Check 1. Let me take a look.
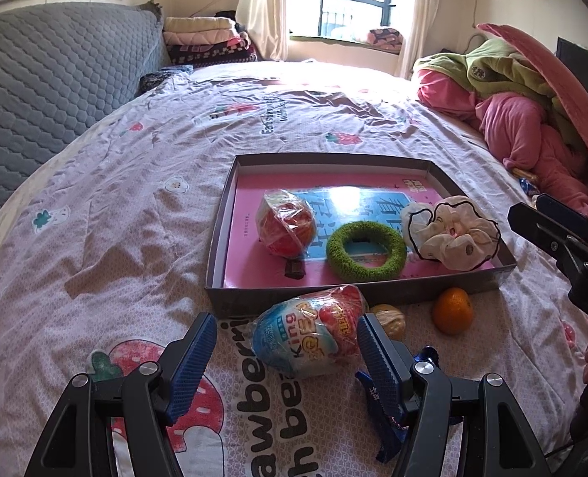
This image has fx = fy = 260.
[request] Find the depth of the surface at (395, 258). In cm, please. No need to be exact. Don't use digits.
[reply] Twenty-one centimetres.
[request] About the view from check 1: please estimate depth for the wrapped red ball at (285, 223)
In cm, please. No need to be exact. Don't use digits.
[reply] Twenty centimetres.
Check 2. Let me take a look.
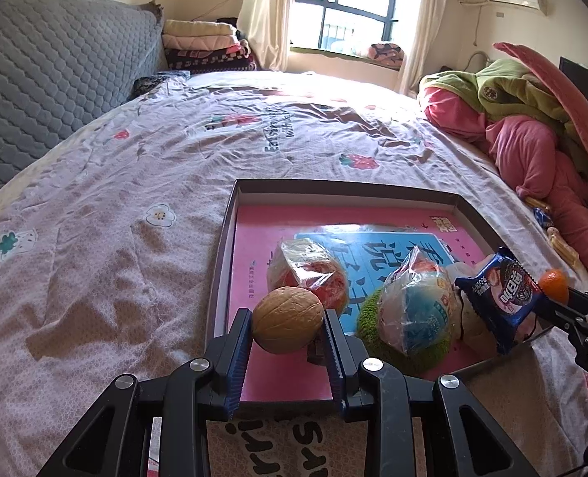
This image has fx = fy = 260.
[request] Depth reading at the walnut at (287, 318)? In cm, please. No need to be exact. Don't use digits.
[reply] Ten centimetres.
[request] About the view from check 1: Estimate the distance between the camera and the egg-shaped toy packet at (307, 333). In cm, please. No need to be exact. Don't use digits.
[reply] Thirteen centimetres.
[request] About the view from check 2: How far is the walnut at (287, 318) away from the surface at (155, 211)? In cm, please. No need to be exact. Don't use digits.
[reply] Twenty-one centimetres.
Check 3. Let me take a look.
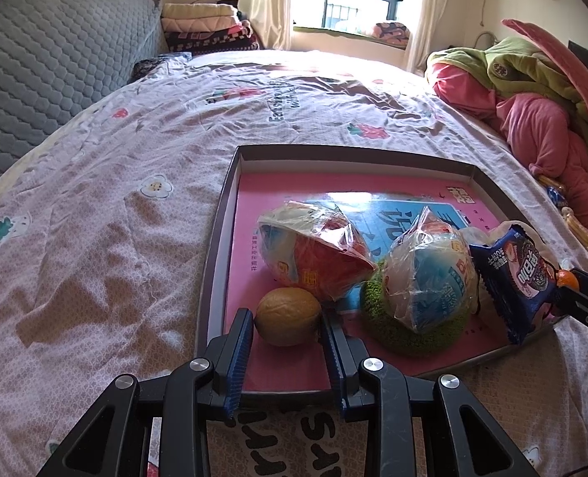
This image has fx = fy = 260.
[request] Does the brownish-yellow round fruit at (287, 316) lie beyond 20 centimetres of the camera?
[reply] No.
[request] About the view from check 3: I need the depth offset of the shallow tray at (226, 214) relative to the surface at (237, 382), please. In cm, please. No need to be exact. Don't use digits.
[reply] Eleven centimetres.
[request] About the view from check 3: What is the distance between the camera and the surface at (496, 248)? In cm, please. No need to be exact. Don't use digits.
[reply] Twelve centimetres.
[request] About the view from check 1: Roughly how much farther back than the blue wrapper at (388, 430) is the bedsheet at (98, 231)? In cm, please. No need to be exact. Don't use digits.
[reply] Twelve centimetres.
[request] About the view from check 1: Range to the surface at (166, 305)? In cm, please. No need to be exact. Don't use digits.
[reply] Twenty centimetres.
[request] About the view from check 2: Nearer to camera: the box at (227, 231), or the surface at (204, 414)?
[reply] The surface at (204, 414).
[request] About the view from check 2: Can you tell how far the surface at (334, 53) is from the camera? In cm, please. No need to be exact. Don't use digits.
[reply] Two hundred twenty-one centimetres.
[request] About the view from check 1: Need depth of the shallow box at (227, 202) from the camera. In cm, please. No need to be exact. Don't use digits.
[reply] Twenty-seven centimetres.
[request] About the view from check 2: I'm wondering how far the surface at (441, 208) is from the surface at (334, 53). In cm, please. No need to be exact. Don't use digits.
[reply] Two hundred seventy-three centimetres.
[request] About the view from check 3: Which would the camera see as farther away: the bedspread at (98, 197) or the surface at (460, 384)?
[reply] The bedspread at (98, 197).
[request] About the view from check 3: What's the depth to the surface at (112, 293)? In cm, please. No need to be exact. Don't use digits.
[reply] Fifteen centimetres.
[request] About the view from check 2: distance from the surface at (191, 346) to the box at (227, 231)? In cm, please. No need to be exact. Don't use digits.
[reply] Ten centimetres.
